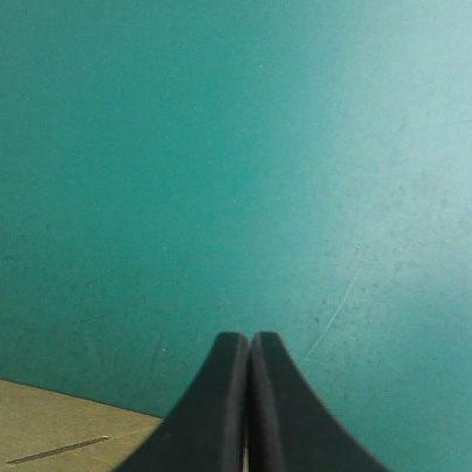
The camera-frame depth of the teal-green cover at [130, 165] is 0.334 m.
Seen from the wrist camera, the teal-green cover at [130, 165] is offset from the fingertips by 0.066 m to the left.
